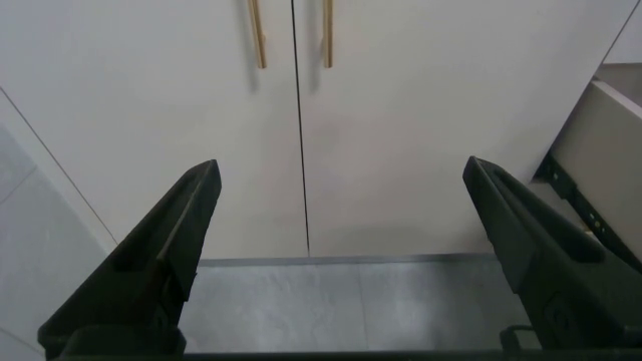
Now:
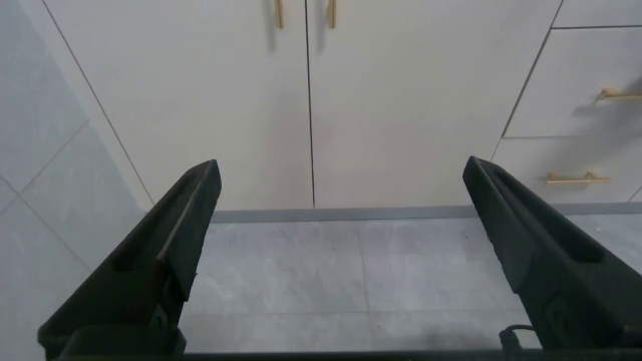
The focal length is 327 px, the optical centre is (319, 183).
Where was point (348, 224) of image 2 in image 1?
[347, 268]
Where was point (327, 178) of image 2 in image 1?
[323, 227]
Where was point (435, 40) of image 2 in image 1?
[458, 80]
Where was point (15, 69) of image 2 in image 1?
out of view
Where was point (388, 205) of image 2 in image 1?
[393, 252]
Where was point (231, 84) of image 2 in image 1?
[205, 129]
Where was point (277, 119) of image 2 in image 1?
[263, 167]
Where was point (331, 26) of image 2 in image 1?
[327, 66]
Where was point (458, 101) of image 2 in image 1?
[481, 147]
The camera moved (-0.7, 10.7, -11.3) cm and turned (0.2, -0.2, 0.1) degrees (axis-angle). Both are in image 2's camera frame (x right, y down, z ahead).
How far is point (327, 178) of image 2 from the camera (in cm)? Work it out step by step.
Same point in image 1: (323, 227)
Lens distortion: small
Corrected for the turn = (323, 227) rotated by (-0.2, 0.2, -0.1) degrees = (324, 228)
Shift in y = 228 − 178 = 50 px
Pixels from centre = 228 − 183 = 45 px
Depth = (focal length × move down − pixels from centre × move ahead) ÷ shift = (327 × 10.7 − 45 × (-11.3)) ÷ 50 = (3498.9 − (-508.5)) ÷ 50 = 4007.4 ÷ 50 = 80.1 cm
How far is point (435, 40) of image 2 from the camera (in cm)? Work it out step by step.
Same point in image 1: (458, 80)
Lens distortion: small
Corrected for the turn = (458, 80) rotated by (-0.2, 0.2, -0.1) degrees = (459, 81)
Shift in y = 81 − 40 = 41 px
Pixels from centre = 81 − 183 = -102 px
Depth = (focal length × move down − pixels from centre × move ahead) ÷ shift = (327 × 10.7 − (-102) × (-11.3)) ÷ 41 = (3498.9 − 1152.6) ÷ 41 = 2346.3 ÷ 41 = 57.2 cm
